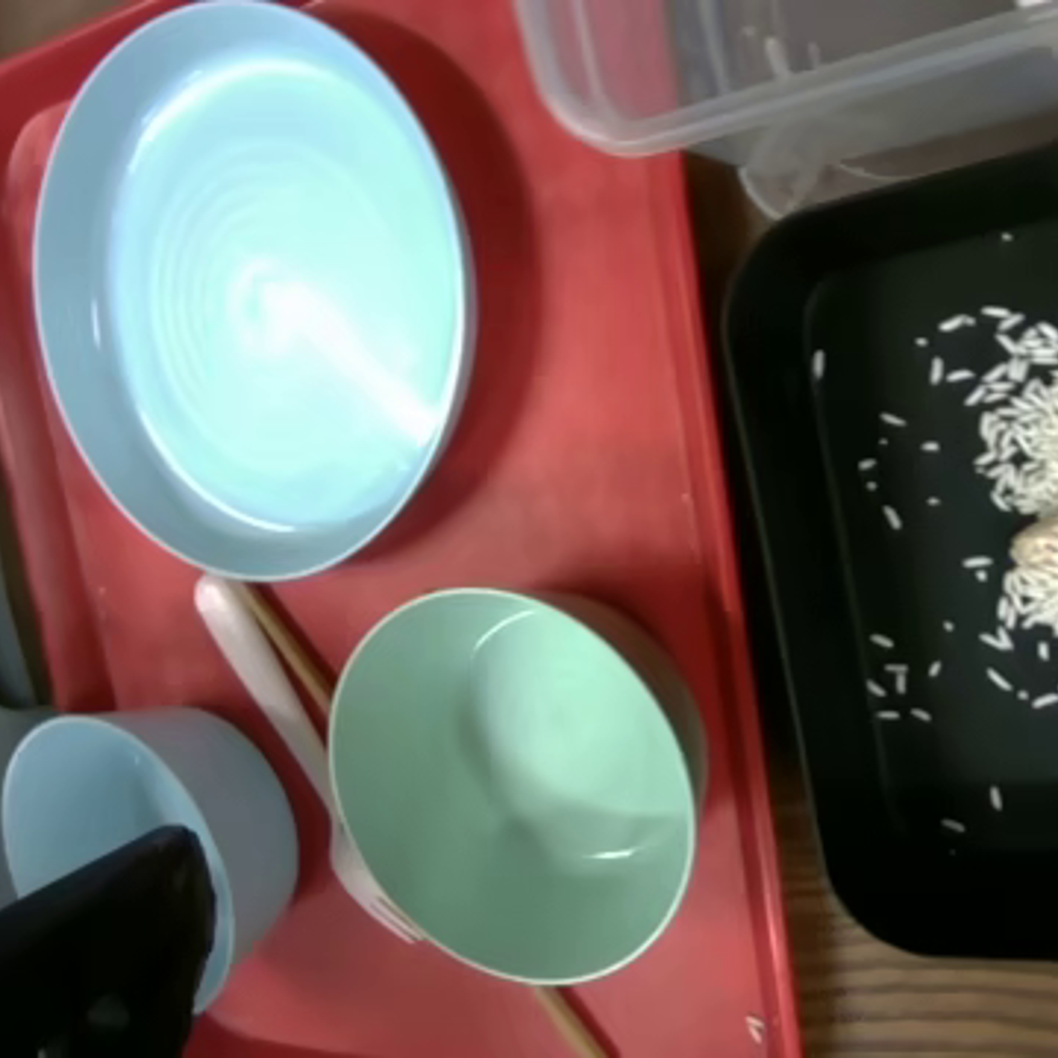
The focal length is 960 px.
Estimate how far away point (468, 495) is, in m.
0.313
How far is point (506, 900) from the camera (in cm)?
30.5
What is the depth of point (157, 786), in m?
0.391
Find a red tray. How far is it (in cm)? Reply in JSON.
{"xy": [574, 498], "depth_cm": 29.9}
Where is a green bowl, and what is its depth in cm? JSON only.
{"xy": [515, 733], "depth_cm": 31.9}
